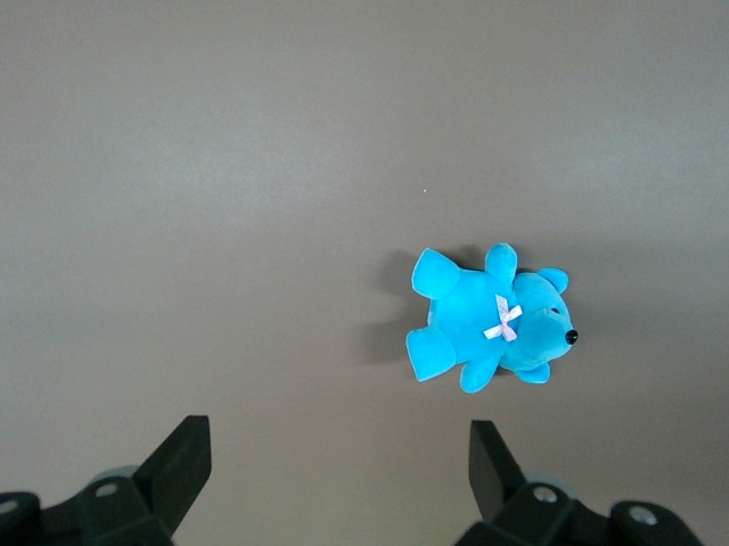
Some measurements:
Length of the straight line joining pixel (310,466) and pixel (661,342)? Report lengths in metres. Straight line: 0.475 m.
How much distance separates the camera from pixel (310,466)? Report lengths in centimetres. Approximately 59.4 cm.
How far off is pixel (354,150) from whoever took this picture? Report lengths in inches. 20.4 in or so.
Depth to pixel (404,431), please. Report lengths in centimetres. Depth: 57.8 cm.
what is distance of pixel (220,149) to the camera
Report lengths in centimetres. Approximately 52.6 cm.
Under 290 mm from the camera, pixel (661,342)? no
